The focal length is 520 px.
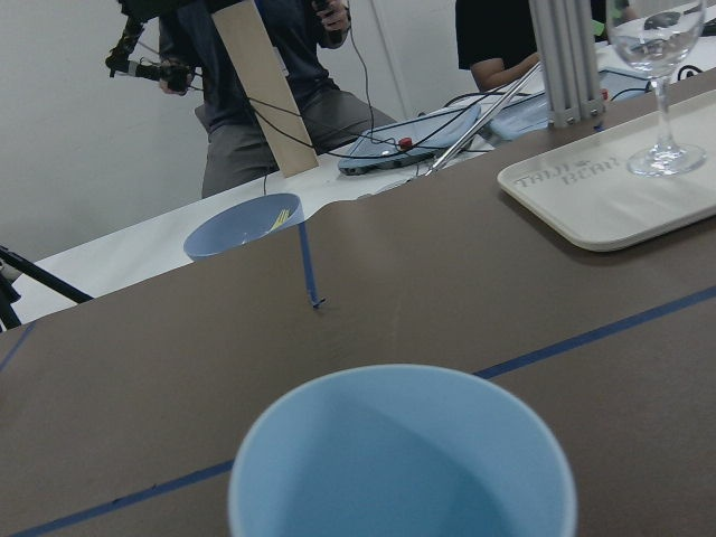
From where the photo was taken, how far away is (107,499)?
377mm

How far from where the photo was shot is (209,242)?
0.841 m

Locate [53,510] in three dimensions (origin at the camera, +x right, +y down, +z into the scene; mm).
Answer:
(-228, 179, 386)

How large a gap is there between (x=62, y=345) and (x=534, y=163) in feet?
1.979

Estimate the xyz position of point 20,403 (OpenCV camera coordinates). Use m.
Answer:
(-0.352, 0.137, 0.540)

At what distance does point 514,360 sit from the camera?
0.363 metres

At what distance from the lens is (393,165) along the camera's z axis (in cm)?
106.8

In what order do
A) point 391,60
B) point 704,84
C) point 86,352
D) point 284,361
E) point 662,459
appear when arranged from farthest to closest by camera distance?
point 391,60 > point 704,84 > point 86,352 > point 284,361 > point 662,459

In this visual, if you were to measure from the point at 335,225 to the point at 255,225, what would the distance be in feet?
0.868

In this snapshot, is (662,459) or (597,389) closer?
(662,459)

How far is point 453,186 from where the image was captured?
2.134 feet

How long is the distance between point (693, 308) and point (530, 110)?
77.3 centimetres

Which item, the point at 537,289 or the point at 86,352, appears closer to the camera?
the point at 537,289

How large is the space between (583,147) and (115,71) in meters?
1.097

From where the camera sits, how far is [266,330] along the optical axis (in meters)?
0.504

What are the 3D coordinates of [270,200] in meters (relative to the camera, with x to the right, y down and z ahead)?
(-0.151, -0.120, 0.887)

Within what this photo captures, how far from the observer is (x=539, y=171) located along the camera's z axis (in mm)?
598

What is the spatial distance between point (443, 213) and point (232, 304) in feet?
0.850

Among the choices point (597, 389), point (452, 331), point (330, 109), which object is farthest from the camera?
point (330, 109)

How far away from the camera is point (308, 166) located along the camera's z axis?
1273mm

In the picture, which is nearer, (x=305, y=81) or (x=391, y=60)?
(x=305, y=81)

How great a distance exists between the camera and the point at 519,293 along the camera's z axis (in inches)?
16.71

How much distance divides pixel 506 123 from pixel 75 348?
2.725 ft
